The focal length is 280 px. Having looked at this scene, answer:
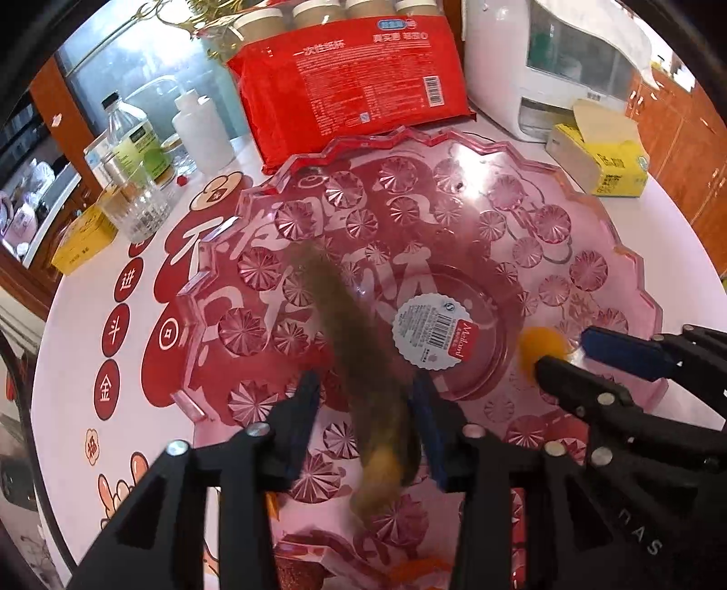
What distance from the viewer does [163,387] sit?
0.178 metres

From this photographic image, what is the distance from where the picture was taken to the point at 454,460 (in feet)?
0.217

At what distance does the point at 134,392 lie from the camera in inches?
7.02

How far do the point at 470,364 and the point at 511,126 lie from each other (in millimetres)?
319

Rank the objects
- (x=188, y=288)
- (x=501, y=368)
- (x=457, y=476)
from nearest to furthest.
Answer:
1. (x=457, y=476)
2. (x=188, y=288)
3. (x=501, y=368)

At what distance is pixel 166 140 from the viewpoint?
29.5cm

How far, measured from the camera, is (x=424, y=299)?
18.7cm

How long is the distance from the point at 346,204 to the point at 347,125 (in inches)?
5.10

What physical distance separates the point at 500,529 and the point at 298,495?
0.445 ft

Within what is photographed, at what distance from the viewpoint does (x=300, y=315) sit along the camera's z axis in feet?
0.575

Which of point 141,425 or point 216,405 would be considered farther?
point 141,425

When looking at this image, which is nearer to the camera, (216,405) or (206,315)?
(216,405)

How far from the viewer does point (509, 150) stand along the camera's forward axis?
165mm

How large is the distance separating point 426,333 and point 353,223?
98 mm

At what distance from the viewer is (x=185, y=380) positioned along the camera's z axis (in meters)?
0.106

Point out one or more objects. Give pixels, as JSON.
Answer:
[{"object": "blurred brown fruit", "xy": [358, 363]}]

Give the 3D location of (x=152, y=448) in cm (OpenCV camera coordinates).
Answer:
(-16.6, 11.2, 15.4)

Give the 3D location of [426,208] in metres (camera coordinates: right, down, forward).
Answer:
(0.051, -0.078, 0.205)
